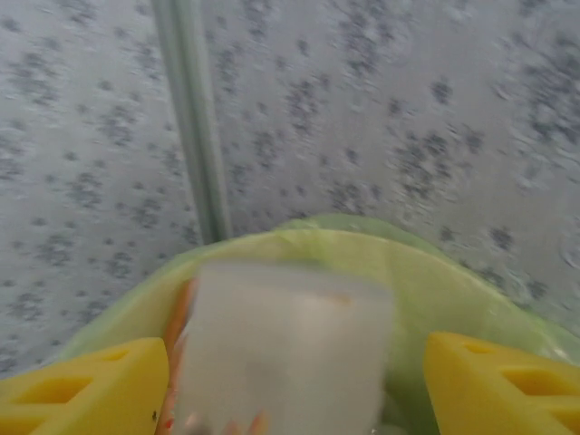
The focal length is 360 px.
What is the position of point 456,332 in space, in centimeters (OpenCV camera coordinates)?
(10.9, 7.6, 23.3)

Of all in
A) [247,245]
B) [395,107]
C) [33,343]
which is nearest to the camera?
[395,107]

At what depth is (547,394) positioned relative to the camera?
0.066 metres

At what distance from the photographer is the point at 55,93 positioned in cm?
35.0

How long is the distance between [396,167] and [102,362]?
0.204m

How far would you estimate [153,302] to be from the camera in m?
0.212

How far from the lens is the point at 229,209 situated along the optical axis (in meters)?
0.509

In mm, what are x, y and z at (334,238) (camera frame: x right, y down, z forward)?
(31, 15, 249)

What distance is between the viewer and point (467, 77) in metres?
0.175

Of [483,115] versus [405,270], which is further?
[405,270]

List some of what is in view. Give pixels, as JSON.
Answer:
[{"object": "blurred clear bottle", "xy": [280, 317]}]

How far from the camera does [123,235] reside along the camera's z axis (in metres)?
0.479

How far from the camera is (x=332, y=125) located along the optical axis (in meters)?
0.268

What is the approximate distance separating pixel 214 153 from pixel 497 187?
13.74 inches

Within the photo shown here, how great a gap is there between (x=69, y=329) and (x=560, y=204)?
579 mm

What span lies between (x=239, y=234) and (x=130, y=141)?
191 millimetres

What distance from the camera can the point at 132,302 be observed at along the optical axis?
202 millimetres

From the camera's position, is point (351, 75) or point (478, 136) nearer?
point (478, 136)
